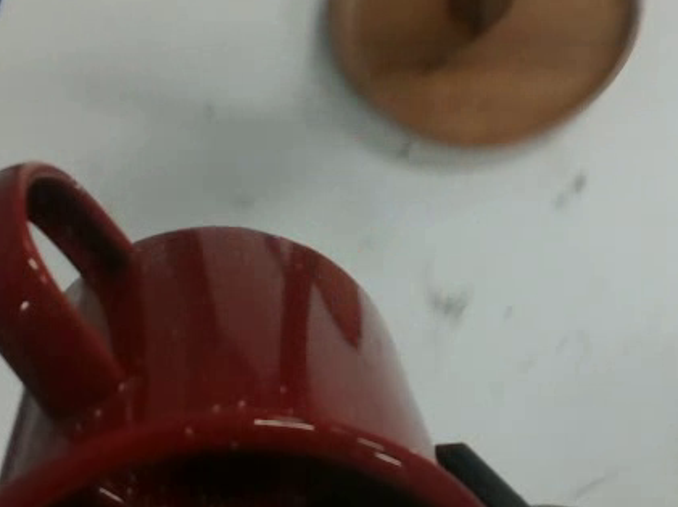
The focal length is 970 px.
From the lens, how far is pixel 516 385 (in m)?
0.461

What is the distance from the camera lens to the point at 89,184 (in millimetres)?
509

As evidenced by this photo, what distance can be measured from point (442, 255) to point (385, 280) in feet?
0.099

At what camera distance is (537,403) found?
0.458m

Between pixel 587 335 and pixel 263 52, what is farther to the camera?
pixel 263 52

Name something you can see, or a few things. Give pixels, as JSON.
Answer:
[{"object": "red mug", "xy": [218, 448]}]

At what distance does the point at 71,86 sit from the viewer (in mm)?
523

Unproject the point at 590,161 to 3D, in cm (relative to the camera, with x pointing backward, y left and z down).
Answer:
(-48.6, -12.1, -4.4)

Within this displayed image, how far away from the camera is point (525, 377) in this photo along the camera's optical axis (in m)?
0.461

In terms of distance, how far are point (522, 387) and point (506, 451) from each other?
0.031 metres

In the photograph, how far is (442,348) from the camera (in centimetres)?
46.9

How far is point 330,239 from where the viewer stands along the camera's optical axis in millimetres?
488

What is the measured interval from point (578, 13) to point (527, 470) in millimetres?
224

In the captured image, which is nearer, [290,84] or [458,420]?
[458,420]

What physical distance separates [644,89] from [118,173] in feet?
0.876

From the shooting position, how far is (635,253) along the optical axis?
0.472 metres

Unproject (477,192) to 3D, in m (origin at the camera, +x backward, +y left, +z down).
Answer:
(-0.487, -0.068, -0.030)
